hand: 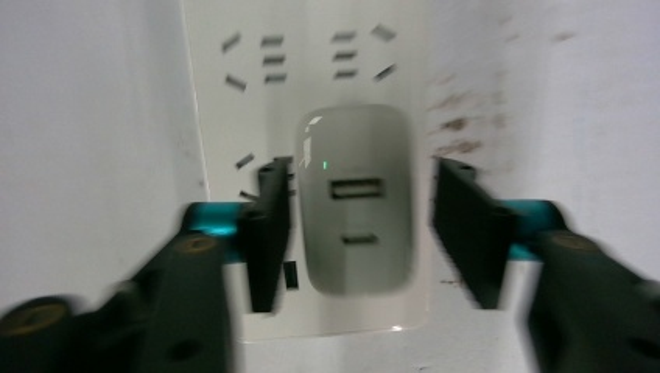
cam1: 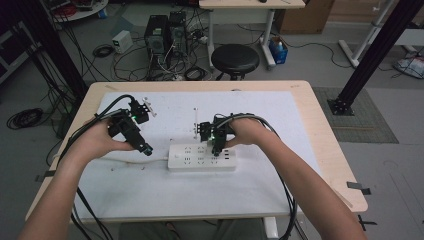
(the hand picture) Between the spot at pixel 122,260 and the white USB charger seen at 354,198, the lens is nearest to the white USB charger seen at 354,198.
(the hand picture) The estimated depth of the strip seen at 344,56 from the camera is 5 inches.
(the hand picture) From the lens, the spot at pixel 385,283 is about 5 inches away.
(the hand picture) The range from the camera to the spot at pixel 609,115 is 6 inches.
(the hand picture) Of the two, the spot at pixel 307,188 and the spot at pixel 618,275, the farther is the spot at pixel 307,188.
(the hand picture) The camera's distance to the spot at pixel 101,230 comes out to 6 inches.
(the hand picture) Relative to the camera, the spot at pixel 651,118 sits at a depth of 6 inches.
